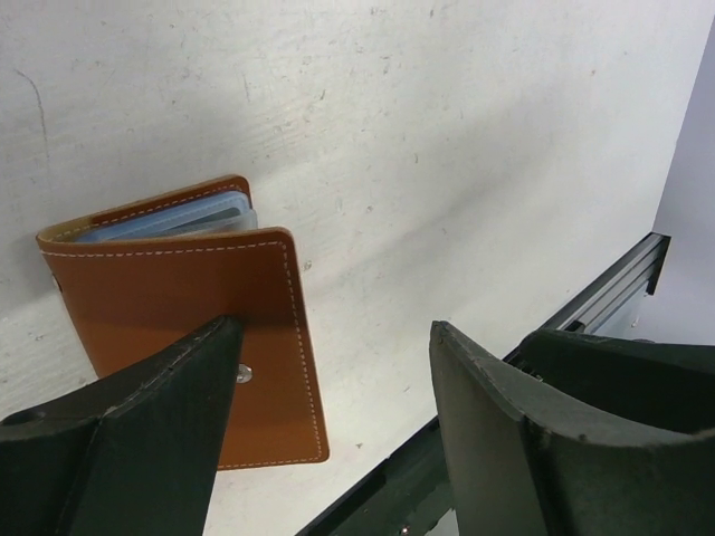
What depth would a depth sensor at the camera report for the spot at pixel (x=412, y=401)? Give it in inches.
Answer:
13.9 inches
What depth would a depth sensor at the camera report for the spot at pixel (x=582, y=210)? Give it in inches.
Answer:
16.7 inches
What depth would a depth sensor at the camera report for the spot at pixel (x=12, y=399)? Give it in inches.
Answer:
6.4 inches
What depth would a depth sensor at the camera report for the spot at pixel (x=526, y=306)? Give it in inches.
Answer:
16.7 inches
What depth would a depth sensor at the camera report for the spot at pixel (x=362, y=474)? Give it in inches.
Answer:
13.6 inches
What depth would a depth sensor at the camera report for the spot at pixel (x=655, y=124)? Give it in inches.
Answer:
18.1 inches
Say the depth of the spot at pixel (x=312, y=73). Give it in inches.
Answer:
7.7 inches
